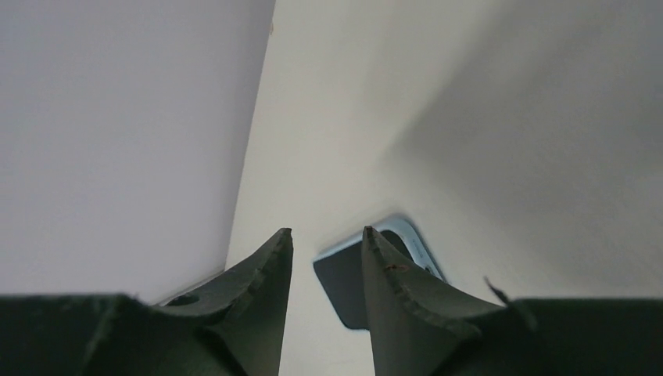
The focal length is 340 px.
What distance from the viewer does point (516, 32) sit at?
0.394 feet

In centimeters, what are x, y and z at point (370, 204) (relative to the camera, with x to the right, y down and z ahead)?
(2.6, 0.9, 23.3)

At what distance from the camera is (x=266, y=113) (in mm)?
321

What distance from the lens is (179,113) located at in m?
0.360

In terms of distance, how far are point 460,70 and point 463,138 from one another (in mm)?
30

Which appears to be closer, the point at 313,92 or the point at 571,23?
the point at 571,23

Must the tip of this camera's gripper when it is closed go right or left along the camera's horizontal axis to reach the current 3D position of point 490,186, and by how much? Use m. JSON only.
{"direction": "right", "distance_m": 0.073}

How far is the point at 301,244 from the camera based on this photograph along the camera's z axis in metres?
0.362

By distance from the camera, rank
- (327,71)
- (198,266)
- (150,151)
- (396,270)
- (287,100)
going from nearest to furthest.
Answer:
(396,270) < (327,71) < (287,100) < (150,151) < (198,266)

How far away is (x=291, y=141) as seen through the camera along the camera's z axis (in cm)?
29.7

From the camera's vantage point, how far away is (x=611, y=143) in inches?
4.29

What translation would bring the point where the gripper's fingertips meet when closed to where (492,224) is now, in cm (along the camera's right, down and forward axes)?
(7.6, -0.2, 0.8)

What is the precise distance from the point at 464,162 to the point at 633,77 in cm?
6.8

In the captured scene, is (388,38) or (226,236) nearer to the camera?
(388,38)

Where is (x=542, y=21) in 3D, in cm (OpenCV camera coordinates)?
(7.1, -5.7, 11.3)

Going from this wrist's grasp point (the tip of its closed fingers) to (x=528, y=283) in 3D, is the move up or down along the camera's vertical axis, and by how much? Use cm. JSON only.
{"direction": "down", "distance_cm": 2.4}

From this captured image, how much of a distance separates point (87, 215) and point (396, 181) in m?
0.409

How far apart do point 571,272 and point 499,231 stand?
31 millimetres

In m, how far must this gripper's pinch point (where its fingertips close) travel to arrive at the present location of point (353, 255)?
0.112

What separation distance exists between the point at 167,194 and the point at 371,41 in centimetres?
39.1

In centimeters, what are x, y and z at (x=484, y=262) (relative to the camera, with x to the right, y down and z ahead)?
(7.7, 3.6, 16.9)

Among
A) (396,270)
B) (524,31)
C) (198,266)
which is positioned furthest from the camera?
(198,266)

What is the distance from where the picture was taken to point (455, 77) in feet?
0.479

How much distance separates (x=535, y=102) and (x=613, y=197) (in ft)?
0.136

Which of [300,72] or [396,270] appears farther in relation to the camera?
[300,72]

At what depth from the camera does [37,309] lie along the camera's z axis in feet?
0.109

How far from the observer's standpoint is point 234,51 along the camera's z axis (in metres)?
0.324
